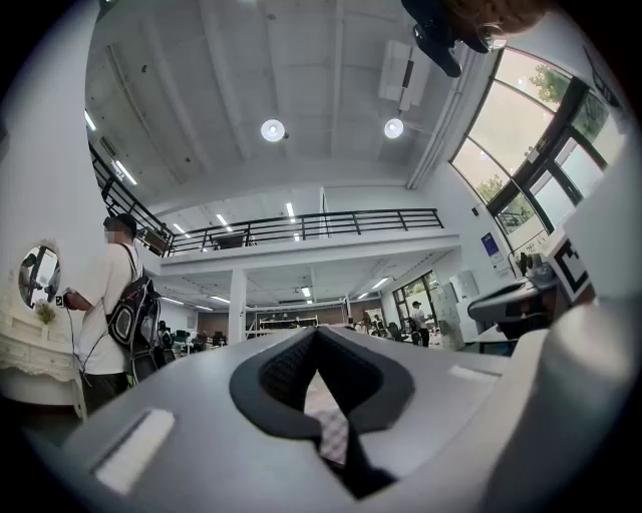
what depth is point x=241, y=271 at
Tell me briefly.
The depth is 2.90 m.
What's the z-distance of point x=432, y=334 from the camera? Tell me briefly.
4.10 m.
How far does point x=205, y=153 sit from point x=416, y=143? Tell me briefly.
The distance is about 7.44 m.
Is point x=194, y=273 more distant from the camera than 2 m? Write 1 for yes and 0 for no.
1
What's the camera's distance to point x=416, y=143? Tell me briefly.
It's 4.04 m away.
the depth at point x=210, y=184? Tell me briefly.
It's about 4.41 m away.
